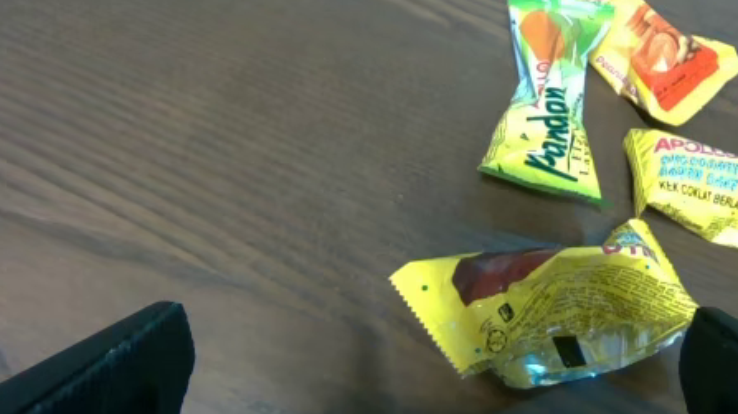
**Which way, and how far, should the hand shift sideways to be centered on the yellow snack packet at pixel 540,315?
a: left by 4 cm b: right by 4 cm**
b

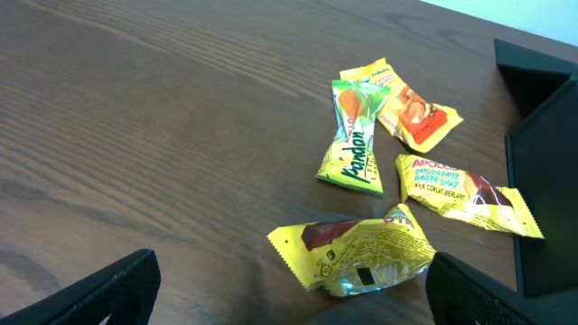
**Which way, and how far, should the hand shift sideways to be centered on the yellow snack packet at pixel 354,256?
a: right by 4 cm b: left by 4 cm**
a

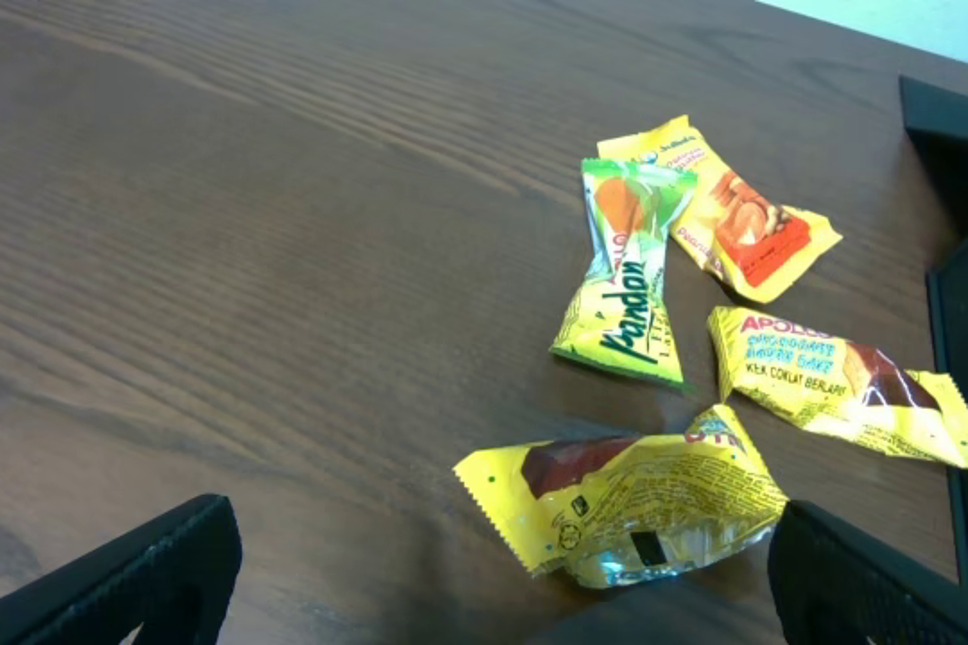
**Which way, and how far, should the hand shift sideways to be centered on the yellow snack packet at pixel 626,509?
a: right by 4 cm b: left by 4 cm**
a

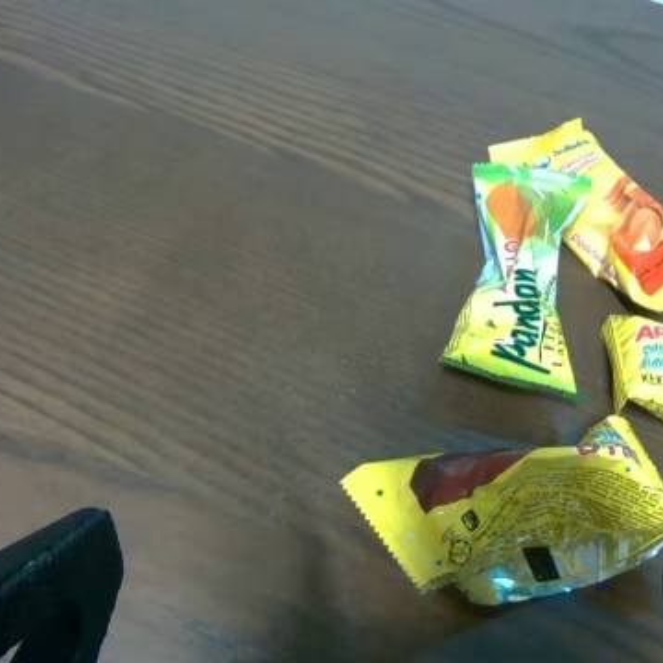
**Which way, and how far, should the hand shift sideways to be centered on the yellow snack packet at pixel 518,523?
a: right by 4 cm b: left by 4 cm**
a

